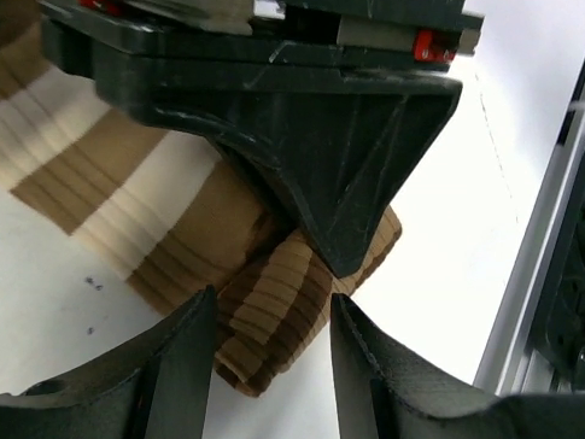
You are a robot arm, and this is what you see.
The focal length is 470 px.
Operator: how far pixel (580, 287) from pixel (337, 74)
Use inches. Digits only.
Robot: 10.4
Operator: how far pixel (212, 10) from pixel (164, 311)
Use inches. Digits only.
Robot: 4.7
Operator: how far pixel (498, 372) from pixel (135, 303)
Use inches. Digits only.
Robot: 7.8
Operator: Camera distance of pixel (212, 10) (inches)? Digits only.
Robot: 3.0
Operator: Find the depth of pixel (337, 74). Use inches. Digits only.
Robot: 4.1
